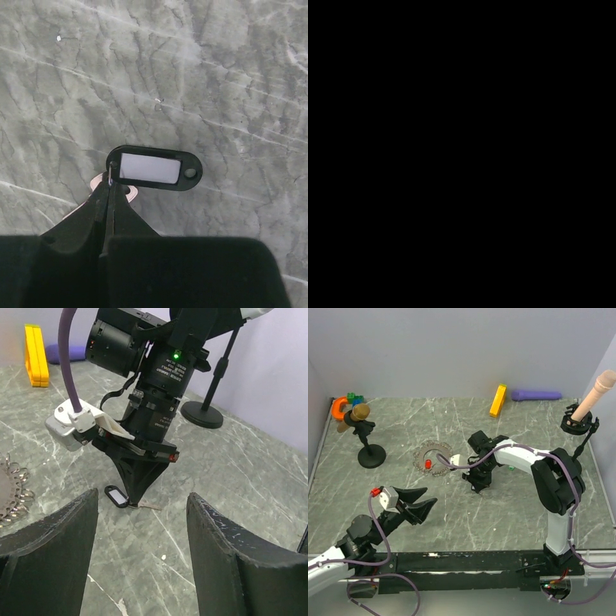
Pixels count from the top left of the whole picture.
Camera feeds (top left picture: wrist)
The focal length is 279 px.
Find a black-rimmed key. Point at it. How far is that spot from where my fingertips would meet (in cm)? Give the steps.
Where the fingertips would meet: at (109, 187), depth ~ 14.9 cm
Black-rimmed key: at (151, 168), depth ~ 14.2 cm
Ahead = object depth - fingertip depth = 14.2 - 14.9 = -0.7 cm
Right of the fingertips ~ 2.2 cm
Down from the fingertips ~ -1.0 cm
Distance = sqrt(ahead**2 + right**2 + down**2) = sqrt((-0.7)**2 + 2.2**2 + (-1.0)**2) = 2.5 cm
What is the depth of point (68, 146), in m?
0.15
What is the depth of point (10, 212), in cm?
17.9
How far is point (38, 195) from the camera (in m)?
0.17
